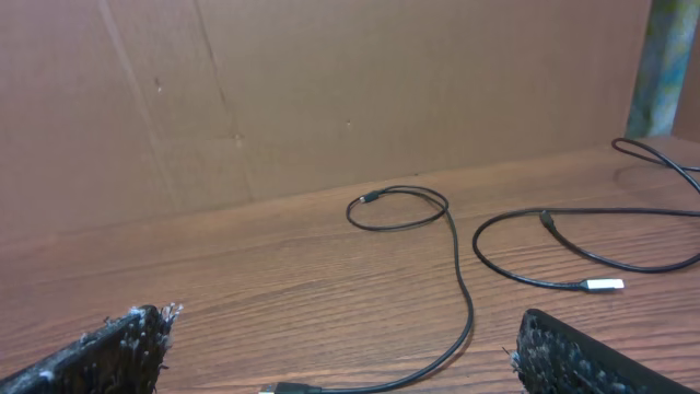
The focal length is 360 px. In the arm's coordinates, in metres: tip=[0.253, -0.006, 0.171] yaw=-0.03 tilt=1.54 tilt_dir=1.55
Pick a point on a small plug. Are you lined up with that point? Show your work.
Small plug: at (594, 285)
Spot straight below the gripper: below the picture
Offset right in the picture ≈ 0.198 m
Offset up in the picture ≈ 0.185 m
Picture right, in the arm's axes = (cos(yaw), sin(yaw)) = (cos(-0.03), sin(-0.03)) = (1.000, -0.030)
Picture up, in the arm's axes = (-sin(yaw), cos(yaw)) = (0.030, 1.000)
Move = offset right × picture right + offset up × picture up = 0.198 × (1.000, -0.030) + 0.185 × (0.030, 1.000) = (0.204, 0.179) m
New position = tip + move = (0.253, -0.006) + (0.204, 0.179) = (0.457, 0.173) m
Length of the move = √(0.204² + 0.179²) = 0.271 m
Lined up (within 0.02 m)? 0.271 ≥ 0.02, so no
